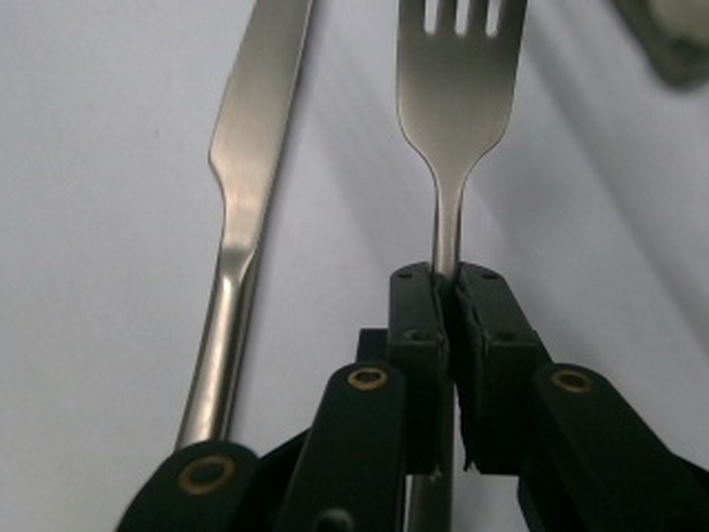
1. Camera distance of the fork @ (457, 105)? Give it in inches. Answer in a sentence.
I'd say 3.7 inches.
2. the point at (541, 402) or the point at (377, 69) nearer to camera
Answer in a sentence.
It looks like the point at (541, 402) is nearer.
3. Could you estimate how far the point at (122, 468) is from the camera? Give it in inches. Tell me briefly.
Approximately 5.4 inches.
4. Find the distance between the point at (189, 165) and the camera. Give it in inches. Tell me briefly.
5.7 inches from the camera.
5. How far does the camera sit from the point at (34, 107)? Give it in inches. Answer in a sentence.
The camera is 5.9 inches from the point at (34, 107).
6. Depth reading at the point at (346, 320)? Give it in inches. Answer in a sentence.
Its depth is about 5.4 inches.
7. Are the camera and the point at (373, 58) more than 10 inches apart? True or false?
false
